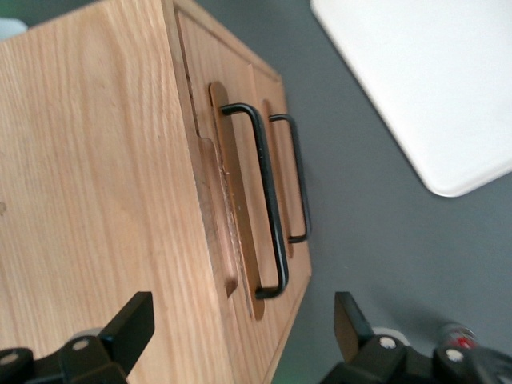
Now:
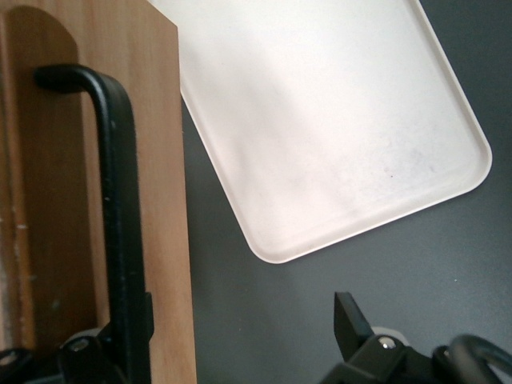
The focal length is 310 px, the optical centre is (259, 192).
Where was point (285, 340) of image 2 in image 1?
[460, 261]
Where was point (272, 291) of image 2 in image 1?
[445, 223]
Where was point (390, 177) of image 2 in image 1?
out of view
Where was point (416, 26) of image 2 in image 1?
out of view
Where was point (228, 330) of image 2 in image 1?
[406, 261]
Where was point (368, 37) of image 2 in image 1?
out of view
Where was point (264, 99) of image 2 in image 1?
[428, 65]
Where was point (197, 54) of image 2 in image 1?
[362, 35]
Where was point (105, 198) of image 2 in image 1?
on the gripper
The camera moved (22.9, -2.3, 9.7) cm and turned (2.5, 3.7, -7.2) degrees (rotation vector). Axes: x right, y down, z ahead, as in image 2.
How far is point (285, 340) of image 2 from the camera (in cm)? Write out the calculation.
Same point in image 1: (460, 261)
Lens distortion: small
With the camera's turn undone = (460, 261) rotated by (-2.5, -3.7, 7.2) degrees = (424, 295)
Shift in x = 424 − 285 = 139 px
Pixels from centre = 424 − 259 = 165 px
Depth = (focal length × move right − pixels from centre × move ahead) / shift = (310 × 22.9 − 165 × 9.7) / 139 = (7099 − 1600.5) / 139 = 5498.5 / 139 = 39.6 cm
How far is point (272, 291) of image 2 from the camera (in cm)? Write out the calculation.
Same point in image 1: (445, 223)
Lens distortion: small
With the camera's turn undone = (445, 223) rotated by (-2.5, -3.7, 7.2) degrees = (414, 257)
Shift in x = 414 − 272 = 142 px
Pixels from centre = 414 − 259 = 155 px
Depth = (focal length × move right − pixels from centre × move ahead) / shift = (310 × 22.9 − 155 × 9.7) / 142 = (7099 − 1503.5) / 142 = 5595.5 / 142 = 39.4 cm
